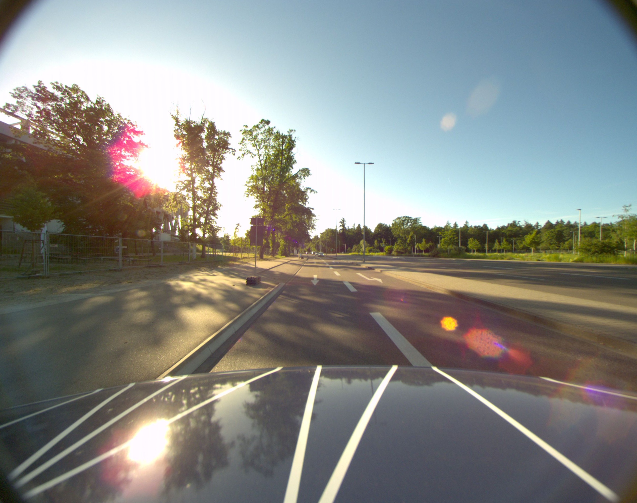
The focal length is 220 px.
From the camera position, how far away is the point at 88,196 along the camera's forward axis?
21946 mm

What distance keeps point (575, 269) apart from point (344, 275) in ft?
54.0

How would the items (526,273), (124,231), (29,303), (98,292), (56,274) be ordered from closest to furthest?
(29,303) < (98,292) < (56,274) < (526,273) < (124,231)

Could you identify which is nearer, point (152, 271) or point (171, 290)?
point (171, 290)

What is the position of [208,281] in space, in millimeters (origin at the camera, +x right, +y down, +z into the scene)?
(-5620, 1393, 11252)

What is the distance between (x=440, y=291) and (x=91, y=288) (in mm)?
13161

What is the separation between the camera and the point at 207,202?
32.1m

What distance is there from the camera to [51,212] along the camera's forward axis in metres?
13.7

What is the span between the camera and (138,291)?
8.33 meters

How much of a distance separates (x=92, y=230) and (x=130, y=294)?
27.9 meters

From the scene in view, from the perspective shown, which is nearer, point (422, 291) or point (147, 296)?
point (147, 296)

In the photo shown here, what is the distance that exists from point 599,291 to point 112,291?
58.0 feet

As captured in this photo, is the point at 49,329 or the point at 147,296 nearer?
the point at 49,329

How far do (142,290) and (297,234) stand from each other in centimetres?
5200

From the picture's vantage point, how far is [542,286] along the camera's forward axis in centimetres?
937

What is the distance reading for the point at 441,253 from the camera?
146 ft

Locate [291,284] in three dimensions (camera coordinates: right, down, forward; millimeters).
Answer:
(-1488, 1621, 11872)

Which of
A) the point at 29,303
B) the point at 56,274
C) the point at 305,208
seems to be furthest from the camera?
the point at 305,208

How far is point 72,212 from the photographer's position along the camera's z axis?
2287cm

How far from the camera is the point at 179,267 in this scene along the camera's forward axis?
17754 millimetres

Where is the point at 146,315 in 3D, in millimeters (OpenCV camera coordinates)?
(-4147, 1481, 5366)

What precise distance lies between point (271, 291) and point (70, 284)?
8342 mm

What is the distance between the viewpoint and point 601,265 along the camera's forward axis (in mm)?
18609
